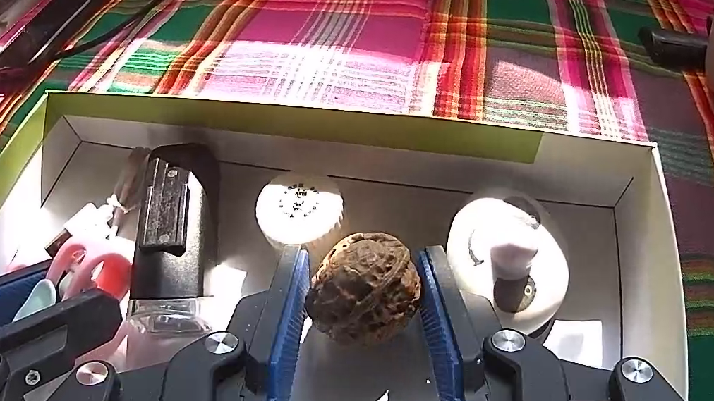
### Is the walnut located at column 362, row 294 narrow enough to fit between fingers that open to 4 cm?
Yes

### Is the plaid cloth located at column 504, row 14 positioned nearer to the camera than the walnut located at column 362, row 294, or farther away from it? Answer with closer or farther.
farther

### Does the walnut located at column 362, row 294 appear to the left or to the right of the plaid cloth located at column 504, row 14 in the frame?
left

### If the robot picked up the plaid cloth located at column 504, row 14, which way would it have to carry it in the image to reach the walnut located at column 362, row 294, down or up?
down

